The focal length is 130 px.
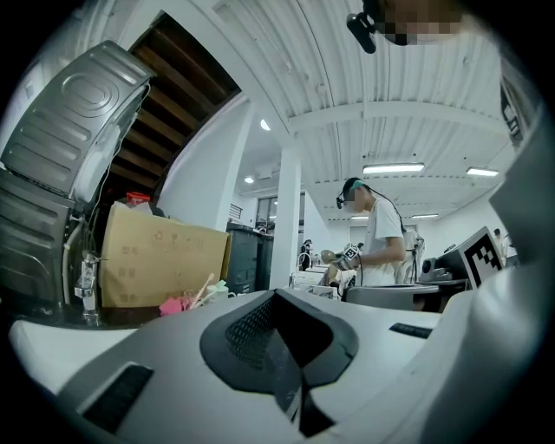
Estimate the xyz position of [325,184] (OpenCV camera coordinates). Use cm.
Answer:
(118.1, -93.9, 302.9)

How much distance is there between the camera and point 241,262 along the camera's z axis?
116.9 cm

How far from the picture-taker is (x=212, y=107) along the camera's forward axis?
1136 mm

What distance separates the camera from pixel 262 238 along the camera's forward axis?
5.593ft

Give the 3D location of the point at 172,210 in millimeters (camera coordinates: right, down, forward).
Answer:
(-1194, -139, 1250)

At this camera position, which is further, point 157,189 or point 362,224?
point 362,224

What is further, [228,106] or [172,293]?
[228,106]

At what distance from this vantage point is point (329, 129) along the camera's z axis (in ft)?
5.321

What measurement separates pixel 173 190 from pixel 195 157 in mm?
504

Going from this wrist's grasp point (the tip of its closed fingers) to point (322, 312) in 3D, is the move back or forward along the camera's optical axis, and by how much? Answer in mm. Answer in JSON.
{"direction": "back", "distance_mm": 50}

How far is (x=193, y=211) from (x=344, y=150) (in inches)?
94.98

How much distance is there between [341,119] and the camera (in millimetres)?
1234

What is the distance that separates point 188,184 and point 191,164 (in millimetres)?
332

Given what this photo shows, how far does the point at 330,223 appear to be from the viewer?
4.573 m

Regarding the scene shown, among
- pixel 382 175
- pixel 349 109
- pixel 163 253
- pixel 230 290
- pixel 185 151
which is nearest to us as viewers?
pixel 163 253

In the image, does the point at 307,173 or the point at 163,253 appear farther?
the point at 307,173

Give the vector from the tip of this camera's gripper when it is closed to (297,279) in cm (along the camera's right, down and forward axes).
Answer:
(18.3, 48.1, 104.5)

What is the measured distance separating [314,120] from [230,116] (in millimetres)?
1030

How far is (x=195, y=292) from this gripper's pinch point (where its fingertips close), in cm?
55.6

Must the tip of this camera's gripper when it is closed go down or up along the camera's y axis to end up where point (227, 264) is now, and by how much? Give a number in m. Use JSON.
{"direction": "down", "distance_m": 0.182}

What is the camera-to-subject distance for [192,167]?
4.121 ft

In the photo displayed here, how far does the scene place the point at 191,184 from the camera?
3.793 feet

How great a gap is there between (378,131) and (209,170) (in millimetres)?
2349

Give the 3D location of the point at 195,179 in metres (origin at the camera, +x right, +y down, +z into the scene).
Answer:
(-0.813, -0.433, 1.143)

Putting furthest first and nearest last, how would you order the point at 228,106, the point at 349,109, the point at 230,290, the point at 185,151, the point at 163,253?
the point at 185,151 → the point at 228,106 → the point at 349,109 → the point at 230,290 → the point at 163,253

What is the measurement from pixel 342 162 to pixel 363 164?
1.404 feet

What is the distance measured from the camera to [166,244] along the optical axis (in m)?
0.388
